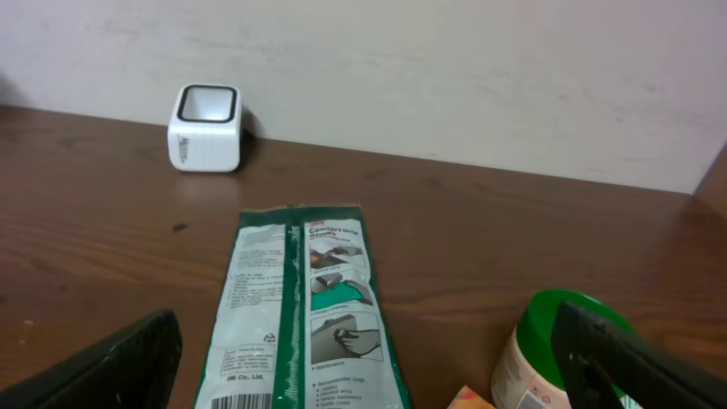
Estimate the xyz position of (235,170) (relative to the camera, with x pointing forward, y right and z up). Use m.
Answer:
(0.513, -0.173, 0.044)

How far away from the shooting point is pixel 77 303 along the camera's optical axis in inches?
11.54

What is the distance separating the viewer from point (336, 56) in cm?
55.1

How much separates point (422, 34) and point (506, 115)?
0.598ft

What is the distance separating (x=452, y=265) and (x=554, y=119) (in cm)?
34.3

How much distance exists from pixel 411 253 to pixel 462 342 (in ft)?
0.38

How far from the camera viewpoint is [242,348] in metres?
0.26

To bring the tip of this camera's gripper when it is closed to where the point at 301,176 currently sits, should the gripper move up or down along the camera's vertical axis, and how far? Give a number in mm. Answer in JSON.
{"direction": "up", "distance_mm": 72}

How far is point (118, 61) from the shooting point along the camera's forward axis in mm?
575

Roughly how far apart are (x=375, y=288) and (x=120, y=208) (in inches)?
11.84

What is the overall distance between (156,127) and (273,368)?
519 mm

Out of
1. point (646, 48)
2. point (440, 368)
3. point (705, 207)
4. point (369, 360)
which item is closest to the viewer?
point (369, 360)

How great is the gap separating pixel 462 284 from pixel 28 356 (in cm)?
35.0

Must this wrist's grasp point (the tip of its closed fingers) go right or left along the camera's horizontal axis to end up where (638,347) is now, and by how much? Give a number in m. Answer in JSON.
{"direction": "right", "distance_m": 0.053}

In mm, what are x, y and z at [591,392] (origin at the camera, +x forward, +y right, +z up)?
(82, 52, -42)

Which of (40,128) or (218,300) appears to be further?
(40,128)

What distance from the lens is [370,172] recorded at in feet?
1.84

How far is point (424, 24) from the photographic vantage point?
0.52 meters

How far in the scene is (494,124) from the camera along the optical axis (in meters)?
0.59

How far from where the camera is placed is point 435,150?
0.62 metres

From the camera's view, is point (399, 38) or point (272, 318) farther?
point (399, 38)

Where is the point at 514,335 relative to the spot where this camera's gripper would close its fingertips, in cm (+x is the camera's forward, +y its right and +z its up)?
(14.5, 10.1, -5.2)

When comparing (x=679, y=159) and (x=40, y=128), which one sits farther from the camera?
(x=679, y=159)

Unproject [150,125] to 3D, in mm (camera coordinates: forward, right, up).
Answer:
(612, -350, 129)

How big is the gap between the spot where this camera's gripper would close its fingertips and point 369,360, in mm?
168

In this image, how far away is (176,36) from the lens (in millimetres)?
551

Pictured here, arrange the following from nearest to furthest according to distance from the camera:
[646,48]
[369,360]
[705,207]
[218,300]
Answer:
1. [369,360]
2. [218,300]
3. [646,48]
4. [705,207]
